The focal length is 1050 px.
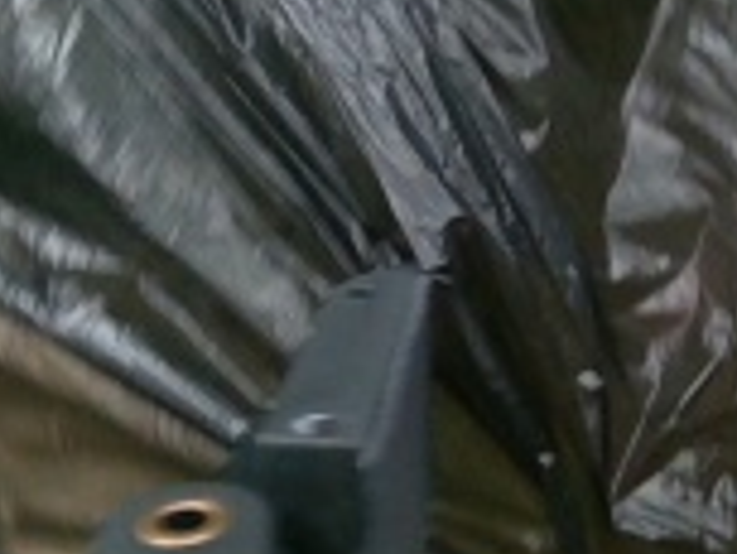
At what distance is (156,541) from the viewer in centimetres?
6.8

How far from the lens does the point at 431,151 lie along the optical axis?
0.469 feet

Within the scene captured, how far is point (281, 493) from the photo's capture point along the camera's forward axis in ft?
0.238

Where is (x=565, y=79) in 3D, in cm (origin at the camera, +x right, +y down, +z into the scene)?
(2.9, -2.8, 14.8)

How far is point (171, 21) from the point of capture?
0.155 metres

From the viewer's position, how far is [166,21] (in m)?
0.155

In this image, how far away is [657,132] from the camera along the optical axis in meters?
0.149

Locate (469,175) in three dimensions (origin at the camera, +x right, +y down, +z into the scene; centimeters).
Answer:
(1.4, -1.4, 14.3)

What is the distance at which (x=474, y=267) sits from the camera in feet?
0.462

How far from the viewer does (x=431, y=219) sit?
0.141 meters

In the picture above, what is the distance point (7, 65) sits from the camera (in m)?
0.152
